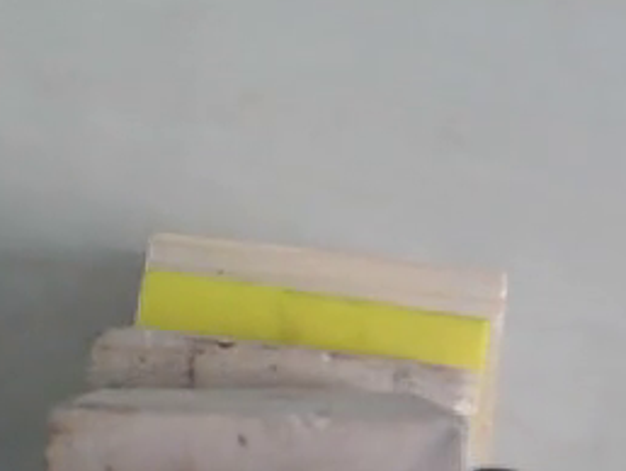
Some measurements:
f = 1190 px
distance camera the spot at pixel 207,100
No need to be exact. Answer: 35 centimetres
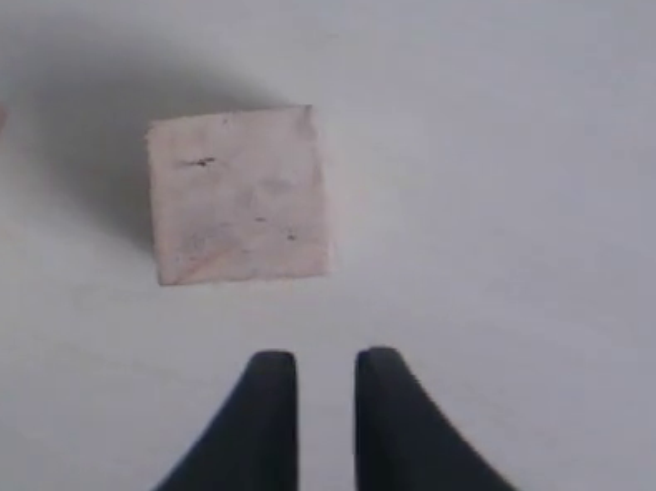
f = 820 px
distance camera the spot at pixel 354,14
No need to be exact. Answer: 22 centimetres
